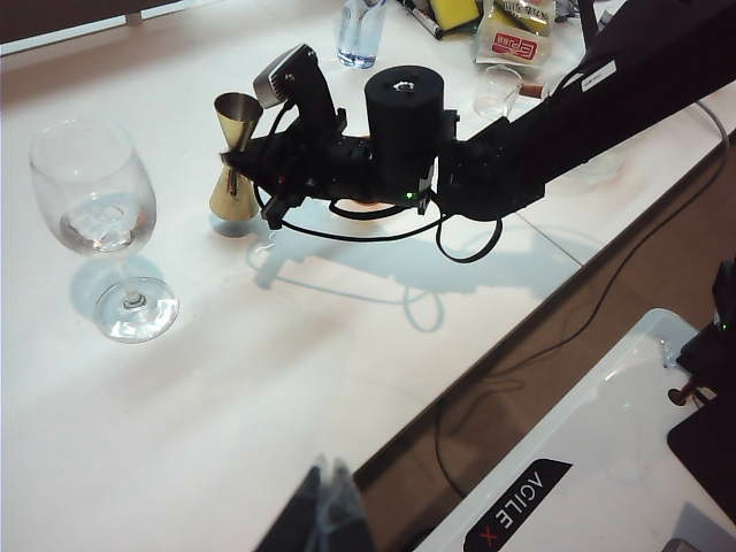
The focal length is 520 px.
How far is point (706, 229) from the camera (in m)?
1.849
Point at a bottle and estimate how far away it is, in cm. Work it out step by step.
Pixel: (361, 25)
Edge pixels: (339, 29), (379, 35)
Apparent size = √((379 - 339)² + (35 - 29)²) = 40 px
Actual size ≈ 6.0 cm
Distance from the camera = focal length · actual size / apparent size = 520 · 6.0 / 40 = 78.0 cm
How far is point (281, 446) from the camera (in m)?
0.463
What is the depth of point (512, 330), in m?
0.580
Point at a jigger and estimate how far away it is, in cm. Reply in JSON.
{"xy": [238, 109], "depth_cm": 48.3}
